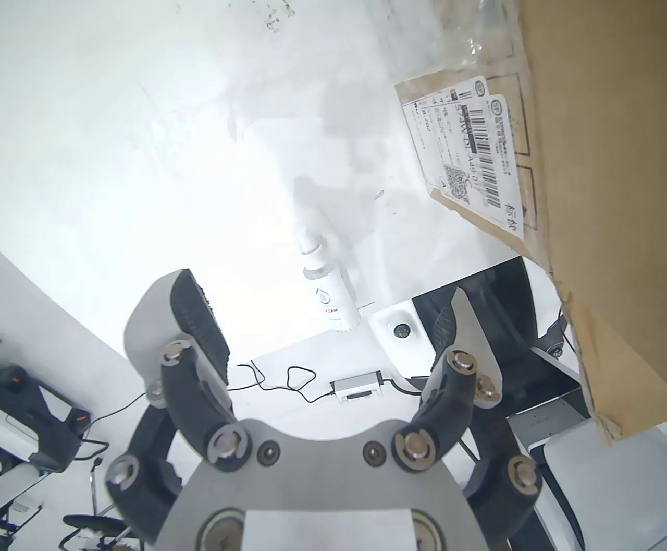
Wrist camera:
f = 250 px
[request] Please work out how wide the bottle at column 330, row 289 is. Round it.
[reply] 0.04 meters.
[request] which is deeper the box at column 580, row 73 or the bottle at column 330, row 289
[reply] The bottle.
